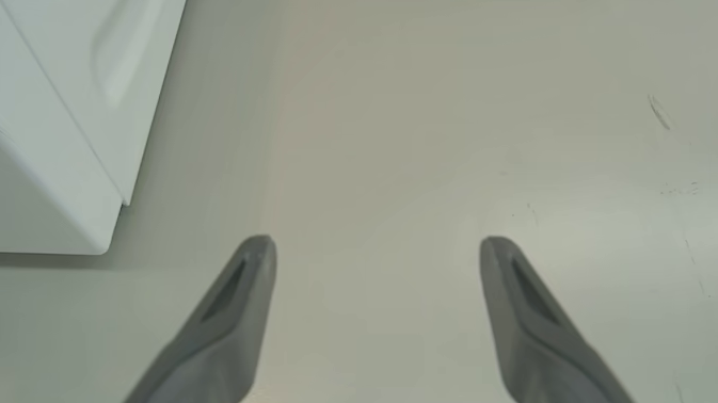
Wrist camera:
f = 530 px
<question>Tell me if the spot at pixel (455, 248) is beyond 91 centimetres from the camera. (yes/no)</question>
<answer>No</answer>
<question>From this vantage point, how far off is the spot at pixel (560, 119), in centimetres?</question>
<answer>48.1</answer>
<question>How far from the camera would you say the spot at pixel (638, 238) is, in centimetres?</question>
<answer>41.2</answer>
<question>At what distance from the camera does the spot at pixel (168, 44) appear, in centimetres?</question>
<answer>46.9</answer>
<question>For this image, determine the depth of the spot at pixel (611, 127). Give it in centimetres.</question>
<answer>48.0</answer>
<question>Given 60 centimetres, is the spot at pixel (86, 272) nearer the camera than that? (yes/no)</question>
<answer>Yes</answer>
